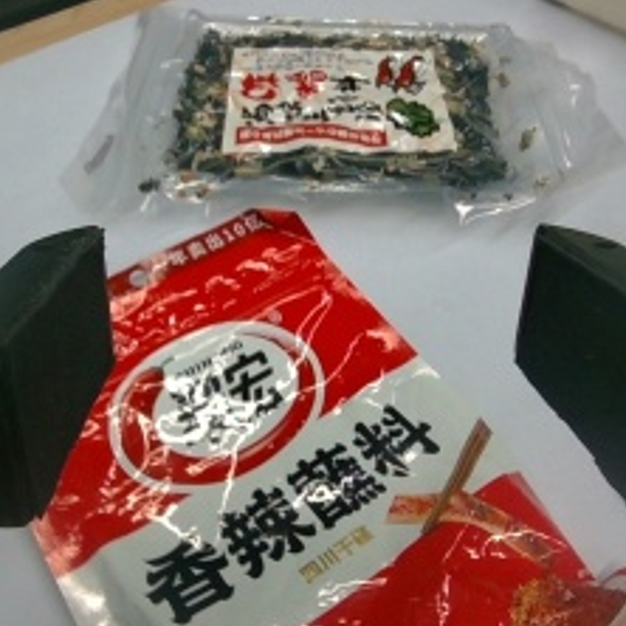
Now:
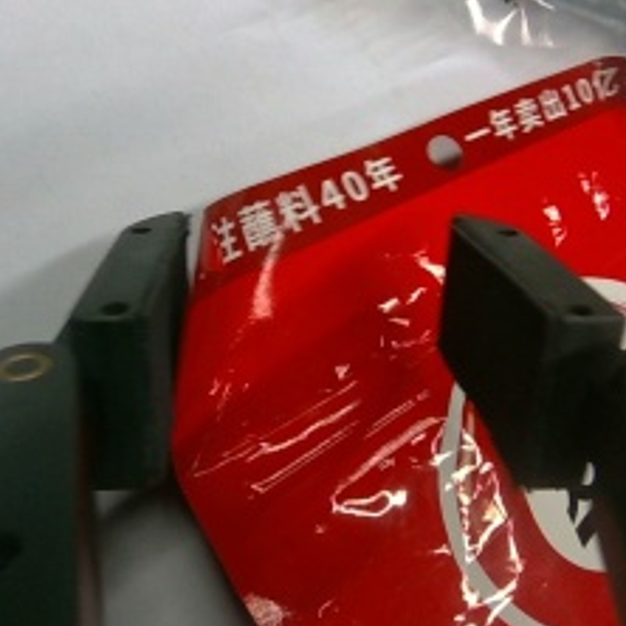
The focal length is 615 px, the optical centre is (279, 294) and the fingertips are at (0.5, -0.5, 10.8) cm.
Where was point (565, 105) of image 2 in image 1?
[224, 240]
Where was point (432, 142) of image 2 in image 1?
[132, 274]
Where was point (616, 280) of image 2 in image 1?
[249, 321]
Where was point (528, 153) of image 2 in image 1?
[195, 268]
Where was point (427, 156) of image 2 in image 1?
[128, 281]
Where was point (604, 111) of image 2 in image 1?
[255, 236]
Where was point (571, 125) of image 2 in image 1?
[229, 248]
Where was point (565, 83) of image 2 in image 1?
[224, 228]
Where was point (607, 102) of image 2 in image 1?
[256, 231]
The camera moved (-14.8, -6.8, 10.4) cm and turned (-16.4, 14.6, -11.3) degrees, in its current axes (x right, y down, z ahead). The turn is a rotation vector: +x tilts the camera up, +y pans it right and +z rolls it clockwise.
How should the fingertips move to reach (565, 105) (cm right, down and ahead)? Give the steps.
Match in image 1: (224, 240)
Lens distortion: small
With the camera's turn undone = (224, 240) rotated by (16.4, -14.6, 11.3) degrees = (81, 16)
Disparity in x = 81 - 565 = -484 px
Pixels from centre = 81 - 279 = -198 px
Depth = (focal length · move right - pixels from centre · move ahead) / disparity = (615 · (-14.8) - (-198) · 10.4) / (-484) = (-9102 - (-2059.2)) / (-484) = -7042.8 / (-484) = 14.6 cm
Right of the camera = (x - centre x) · depth / focal length = (565 - 279) · 14.6 / 615 = 6.8 cm
Down from the camera = (y - centre y) · depth / focal length = (105 - 294) · 14.6 / 615 = -4.5 cm
From the fingertips = (right, down, depth) - fingertips = (6.8, -4.5, 14.6) - (0.5, -0.5, 10.8) = (6.3, -4.0, 3.8) cm
Between the fingers? no
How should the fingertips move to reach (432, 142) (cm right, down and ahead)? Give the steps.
Match in image 1: (132, 274)
Lens distortion: small
With the camera's turn undone = (132, 274) rotated by (16.4, -14.6, 11.3) degrees = (-37, 28)
Disparity in x = -37 - 432 = -469 px
Pixels from centre = -37 - 279 = -316 px
Depth = (focal length · move right - pixels from centre · move ahead) / disparity = (615 · (-14.8) - (-316) · 10.4) / (-469) = (-9102 - (-3286.4)) / (-469) = -5815.6 / (-469) = 12.4 cm
Right of the camera = (x - centre x) · depth / focal length = (432 - 279) · 12.4 / 615 = 3.1 cm
Down from the camera = (y - centre y) · depth / focal length = (142 - 294) · 12.4 / 615 = -3.1 cm
From the fingertips = (right, down, depth) - fingertips = (3.1, -3.1, 12.4) - (0.5, -0.5, 10.8) = (2.6, -2.6, 1.6) cm
Between the fingers? no
